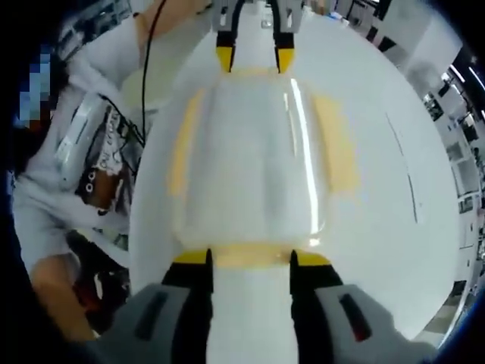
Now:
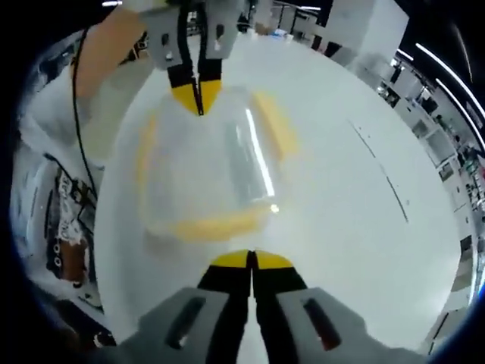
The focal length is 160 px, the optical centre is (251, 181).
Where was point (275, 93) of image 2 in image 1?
[328, 76]
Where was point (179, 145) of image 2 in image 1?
[241, 100]
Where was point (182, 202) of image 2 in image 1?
[240, 145]
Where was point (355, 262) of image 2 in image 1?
[365, 234]
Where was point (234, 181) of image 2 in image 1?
[286, 138]
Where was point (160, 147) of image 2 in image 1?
[223, 98]
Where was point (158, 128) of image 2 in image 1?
[221, 83]
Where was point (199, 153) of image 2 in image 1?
[259, 110]
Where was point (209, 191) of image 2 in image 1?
[264, 141]
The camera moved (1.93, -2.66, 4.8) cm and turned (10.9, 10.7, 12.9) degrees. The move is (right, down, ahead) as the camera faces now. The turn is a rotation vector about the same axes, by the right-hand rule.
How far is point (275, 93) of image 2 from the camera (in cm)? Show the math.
Match in image 1: (328, 76)
Lens distortion: too large to triangulate
Depth by eye ≈ 34.8 cm
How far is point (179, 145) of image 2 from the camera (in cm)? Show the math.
Match in image 1: (241, 100)
Lens distortion: too large to triangulate
Depth by eye ≈ 23.3 cm
